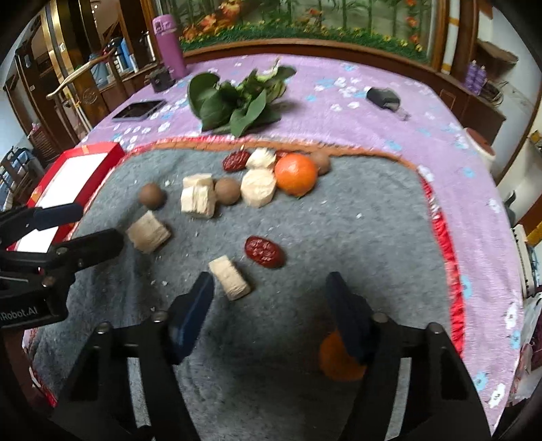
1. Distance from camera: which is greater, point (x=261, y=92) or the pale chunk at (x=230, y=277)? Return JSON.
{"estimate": "point (x=261, y=92)"}
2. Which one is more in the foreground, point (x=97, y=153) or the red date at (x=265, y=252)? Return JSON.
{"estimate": "red date at (x=265, y=252)"}
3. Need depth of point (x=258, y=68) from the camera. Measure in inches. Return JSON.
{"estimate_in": 16.4}
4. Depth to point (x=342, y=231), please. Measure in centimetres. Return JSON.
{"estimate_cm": 15.3}
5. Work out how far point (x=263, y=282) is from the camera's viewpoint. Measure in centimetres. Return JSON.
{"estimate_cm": 13.8}
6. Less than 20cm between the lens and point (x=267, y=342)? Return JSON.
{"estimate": true}
